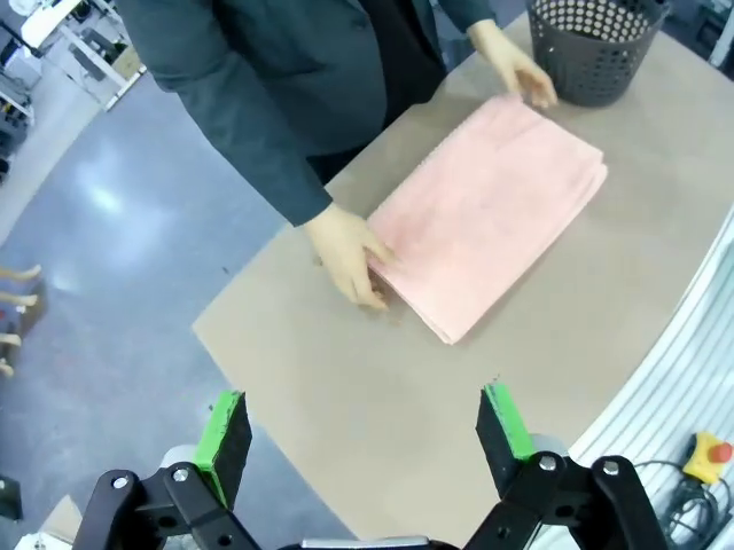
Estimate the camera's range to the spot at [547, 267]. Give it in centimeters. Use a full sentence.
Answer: The range from the camera to the spot at [547, 267] is 61 centimeters.
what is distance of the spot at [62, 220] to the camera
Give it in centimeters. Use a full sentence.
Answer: The camera is separated from the spot at [62, 220] by 226 centimeters.
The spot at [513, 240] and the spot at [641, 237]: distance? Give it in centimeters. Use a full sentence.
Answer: The distance from the spot at [513, 240] to the spot at [641, 237] is 23 centimeters.
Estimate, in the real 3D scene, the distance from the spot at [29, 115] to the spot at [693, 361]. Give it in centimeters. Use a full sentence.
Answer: The vector from the spot at [29, 115] to the spot at [693, 361] has a length of 470 centimeters.
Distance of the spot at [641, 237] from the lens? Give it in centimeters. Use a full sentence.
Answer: The range from the camera to the spot at [641, 237] is 58 centimeters.
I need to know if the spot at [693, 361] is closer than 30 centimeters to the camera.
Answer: no
